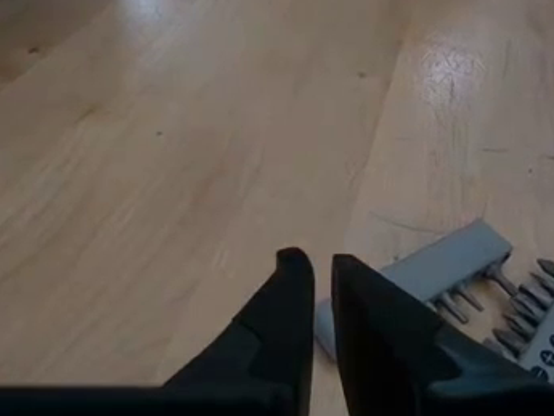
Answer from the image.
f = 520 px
Q: What's the left-right separation from the fingertips to the grey bit holder near 453,261?
A: Right: 0.058 m
Q: Along the approach direction, how far must the gripper still advance to reach the grey bit holder near 453,261?
A: 0.076 m
